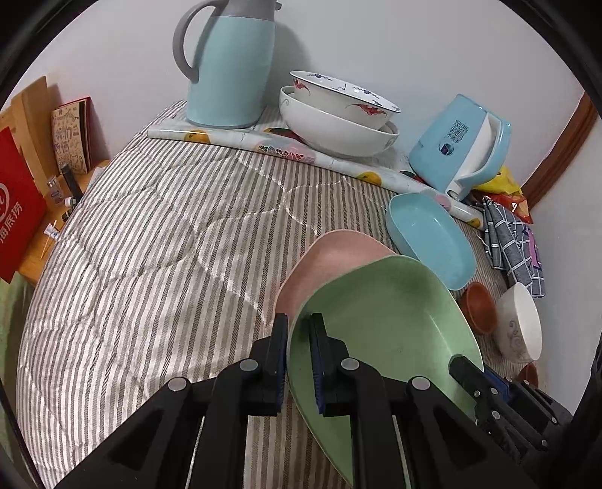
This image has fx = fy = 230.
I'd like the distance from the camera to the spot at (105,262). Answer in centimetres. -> 15.8
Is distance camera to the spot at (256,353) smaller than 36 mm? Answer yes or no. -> No.
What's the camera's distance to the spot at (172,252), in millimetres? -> 184
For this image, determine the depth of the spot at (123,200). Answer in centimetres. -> 19.5
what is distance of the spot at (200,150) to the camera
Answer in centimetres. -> 26.1
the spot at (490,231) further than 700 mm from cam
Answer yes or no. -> No.
